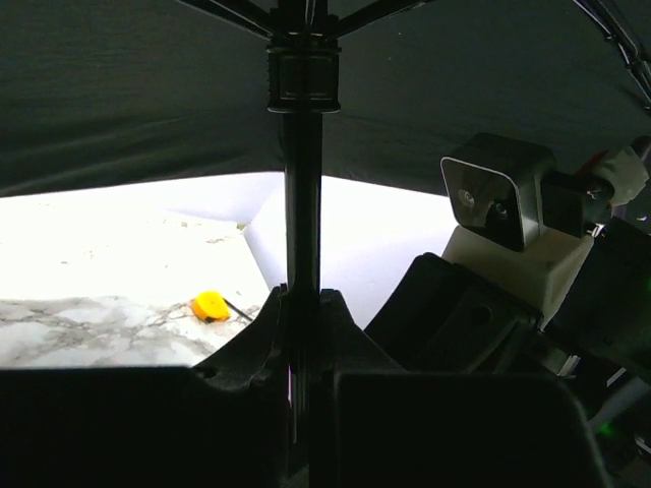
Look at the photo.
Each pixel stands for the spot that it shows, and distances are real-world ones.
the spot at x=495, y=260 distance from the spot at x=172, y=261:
650 mm.
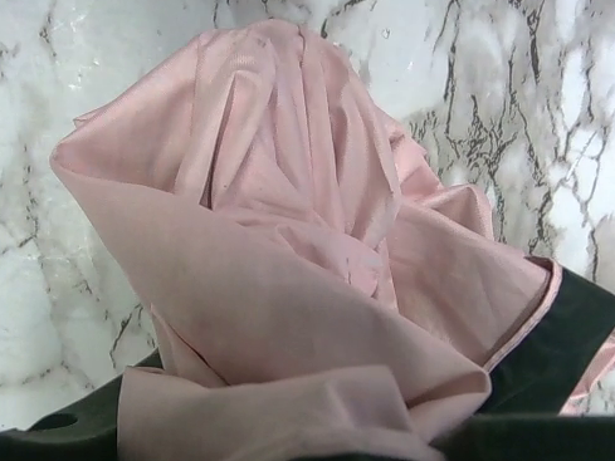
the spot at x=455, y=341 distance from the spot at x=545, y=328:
21 mm.
